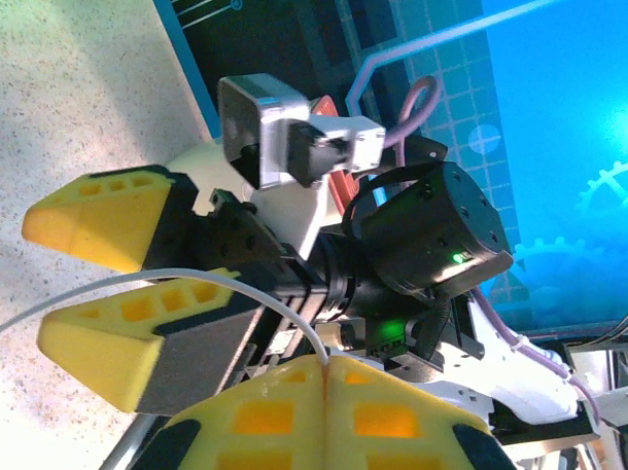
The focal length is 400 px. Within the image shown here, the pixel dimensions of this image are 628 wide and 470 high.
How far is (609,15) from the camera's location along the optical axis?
18.90 inches

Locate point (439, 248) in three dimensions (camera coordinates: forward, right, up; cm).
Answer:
(20.5, 6.4, -0.7)

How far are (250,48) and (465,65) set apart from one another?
31.2 centimetres

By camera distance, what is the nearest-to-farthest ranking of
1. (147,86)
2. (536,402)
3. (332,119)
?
(332,119)
(536,402)
(147,86)

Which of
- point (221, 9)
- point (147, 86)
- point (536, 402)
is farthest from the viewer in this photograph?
point (221, 9)

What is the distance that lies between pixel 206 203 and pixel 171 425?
0.43 m

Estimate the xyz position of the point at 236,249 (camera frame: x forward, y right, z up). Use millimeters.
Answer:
(194, -37, -7)

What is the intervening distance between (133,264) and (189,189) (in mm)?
49

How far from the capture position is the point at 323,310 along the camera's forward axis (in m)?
0.21

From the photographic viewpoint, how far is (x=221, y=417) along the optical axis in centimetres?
6.6

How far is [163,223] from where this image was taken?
0.676ft

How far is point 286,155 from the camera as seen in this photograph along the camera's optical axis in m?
0.17

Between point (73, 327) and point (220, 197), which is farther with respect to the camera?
point (220, 197)

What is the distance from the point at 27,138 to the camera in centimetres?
33.5

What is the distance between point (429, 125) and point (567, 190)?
0.743ft

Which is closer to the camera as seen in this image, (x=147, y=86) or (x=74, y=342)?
(x=74, y=342)

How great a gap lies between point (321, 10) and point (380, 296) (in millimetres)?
467

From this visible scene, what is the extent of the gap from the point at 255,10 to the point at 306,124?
502mm

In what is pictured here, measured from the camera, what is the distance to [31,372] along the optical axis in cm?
30.1

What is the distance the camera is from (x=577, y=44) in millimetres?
501

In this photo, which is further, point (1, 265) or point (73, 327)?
point (1, 265)

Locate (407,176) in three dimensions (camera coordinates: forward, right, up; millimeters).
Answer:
(236, 55, 35)

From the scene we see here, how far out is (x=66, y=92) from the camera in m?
0.38
